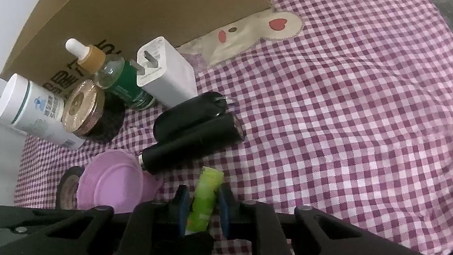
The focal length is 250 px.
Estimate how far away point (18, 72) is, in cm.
23.8
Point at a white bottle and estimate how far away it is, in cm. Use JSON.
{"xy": [28, 106], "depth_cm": 20.3}
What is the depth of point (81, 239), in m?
0.06
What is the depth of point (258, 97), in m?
0.18
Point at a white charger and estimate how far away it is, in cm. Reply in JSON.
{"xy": [165, 75], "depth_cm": 17.6}
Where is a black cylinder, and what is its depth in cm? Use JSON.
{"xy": [209, 137], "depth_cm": 16.8}
